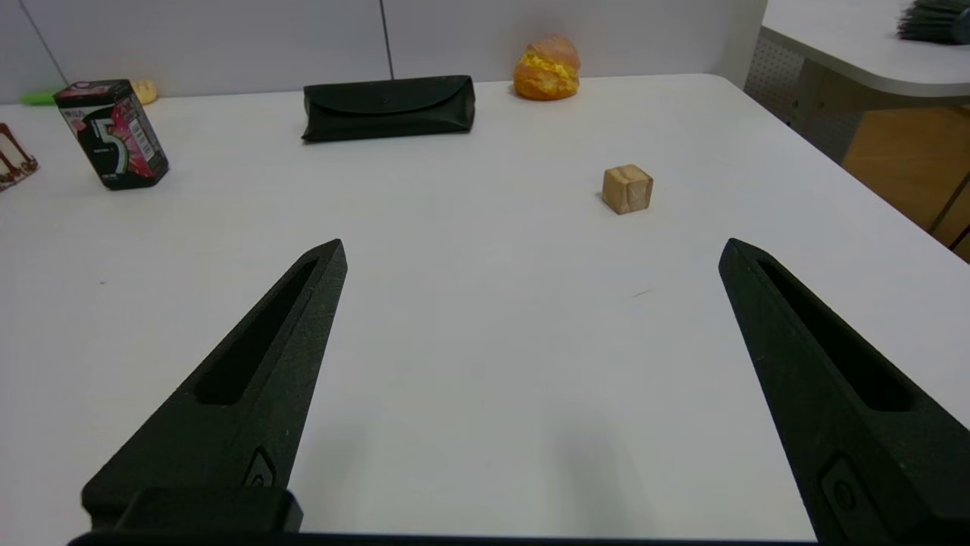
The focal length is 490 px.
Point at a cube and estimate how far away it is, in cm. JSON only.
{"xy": [628, 188], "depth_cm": 34.4}
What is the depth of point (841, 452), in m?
0.07
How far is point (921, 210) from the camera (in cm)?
158.7
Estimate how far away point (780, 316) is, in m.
0.09
